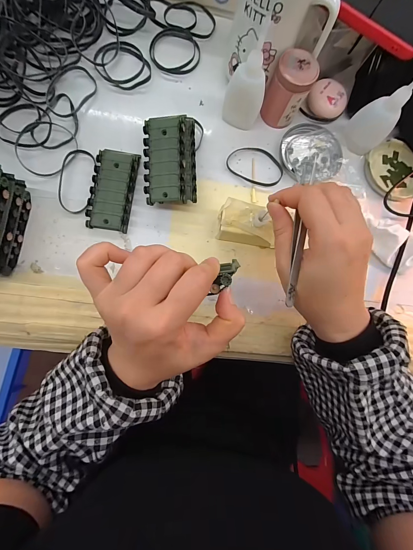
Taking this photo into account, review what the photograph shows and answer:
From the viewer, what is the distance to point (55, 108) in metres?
0.294

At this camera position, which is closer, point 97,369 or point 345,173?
point 97,369

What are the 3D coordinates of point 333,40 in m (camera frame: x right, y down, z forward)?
(0.143, -0.265, 0.286)

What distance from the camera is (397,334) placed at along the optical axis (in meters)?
0.208

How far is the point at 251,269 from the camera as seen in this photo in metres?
0.295

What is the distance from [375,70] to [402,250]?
241 mm

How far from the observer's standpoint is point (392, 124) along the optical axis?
0.286 meters

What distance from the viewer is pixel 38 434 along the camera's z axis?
8.69 inches

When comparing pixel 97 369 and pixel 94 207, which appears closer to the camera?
pixel 97 369

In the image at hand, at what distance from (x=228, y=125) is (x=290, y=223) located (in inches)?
7.23

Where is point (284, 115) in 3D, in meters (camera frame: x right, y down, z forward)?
(0.095, -0.192, 0.306)

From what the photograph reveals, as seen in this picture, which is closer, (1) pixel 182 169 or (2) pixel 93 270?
(2) pixel 93 270

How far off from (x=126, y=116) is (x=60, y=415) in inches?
12.67

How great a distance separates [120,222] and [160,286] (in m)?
0.143

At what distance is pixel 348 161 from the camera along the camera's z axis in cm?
31.6

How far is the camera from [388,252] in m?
0.302

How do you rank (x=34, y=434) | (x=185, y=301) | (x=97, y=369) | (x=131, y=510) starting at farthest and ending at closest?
1. (x=131, y=510)
2. (x=34, y=434)
3. (x=97, y=369)
4. (x=185, y=301)

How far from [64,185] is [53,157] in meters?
0.037

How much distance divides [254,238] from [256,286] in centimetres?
5.7

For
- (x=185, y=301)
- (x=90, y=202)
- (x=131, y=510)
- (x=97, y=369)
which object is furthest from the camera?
(x=131, y=510)

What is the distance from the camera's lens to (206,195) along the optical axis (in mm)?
305

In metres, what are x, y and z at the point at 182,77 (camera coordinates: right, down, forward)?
(-0.030, -0.252, 0.324)

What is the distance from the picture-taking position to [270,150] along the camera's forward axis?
1.048ft
